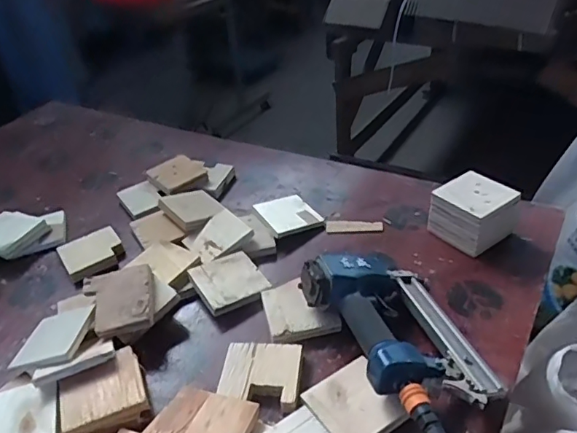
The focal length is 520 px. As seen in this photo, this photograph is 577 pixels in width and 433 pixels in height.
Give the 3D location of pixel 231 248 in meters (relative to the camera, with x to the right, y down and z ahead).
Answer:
(-0.084, 0.048, 0.766)

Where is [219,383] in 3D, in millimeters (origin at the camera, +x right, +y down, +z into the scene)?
(-80, 193, 604)

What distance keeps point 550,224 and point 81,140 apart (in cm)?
91.0

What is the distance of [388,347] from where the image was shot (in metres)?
0.556

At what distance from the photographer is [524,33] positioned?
1.295 metres

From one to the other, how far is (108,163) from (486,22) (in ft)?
3.035

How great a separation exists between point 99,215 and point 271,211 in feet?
0.992

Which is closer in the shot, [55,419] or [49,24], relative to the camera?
[55,419]

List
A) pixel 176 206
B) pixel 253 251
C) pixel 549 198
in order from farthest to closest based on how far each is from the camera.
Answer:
pixel 549 198 → pixel 176 206 → pixel 253 251

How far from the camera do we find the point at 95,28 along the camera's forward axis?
5.693 ft

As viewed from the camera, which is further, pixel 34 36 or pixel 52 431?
pixel 34 36

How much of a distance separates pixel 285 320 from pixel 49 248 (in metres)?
0.417

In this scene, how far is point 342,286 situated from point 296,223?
0.673 feet

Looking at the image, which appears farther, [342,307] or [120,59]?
[120,59]

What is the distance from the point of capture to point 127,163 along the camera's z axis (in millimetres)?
1038

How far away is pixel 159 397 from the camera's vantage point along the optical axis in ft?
2.035

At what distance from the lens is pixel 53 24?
1674 millimetres

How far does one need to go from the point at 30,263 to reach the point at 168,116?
148.4cm

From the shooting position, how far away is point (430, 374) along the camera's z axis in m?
0.566

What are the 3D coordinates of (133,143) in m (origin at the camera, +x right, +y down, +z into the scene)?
(-0.320, -0.150, 1.078)

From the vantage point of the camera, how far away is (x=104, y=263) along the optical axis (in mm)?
786

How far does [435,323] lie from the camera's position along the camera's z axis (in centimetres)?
63.0

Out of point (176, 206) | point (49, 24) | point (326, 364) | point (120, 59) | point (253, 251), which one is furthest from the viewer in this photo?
point (120, 59)
